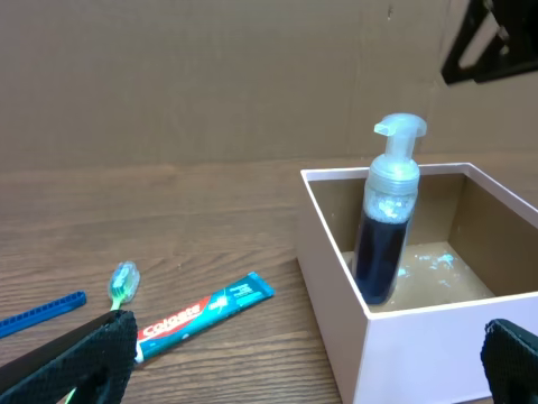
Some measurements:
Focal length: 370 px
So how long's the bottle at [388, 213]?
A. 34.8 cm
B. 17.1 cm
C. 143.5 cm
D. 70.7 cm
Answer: B.
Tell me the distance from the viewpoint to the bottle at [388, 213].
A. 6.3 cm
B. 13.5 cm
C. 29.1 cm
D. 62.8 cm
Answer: C.
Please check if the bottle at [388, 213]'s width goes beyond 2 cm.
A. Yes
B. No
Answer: A.
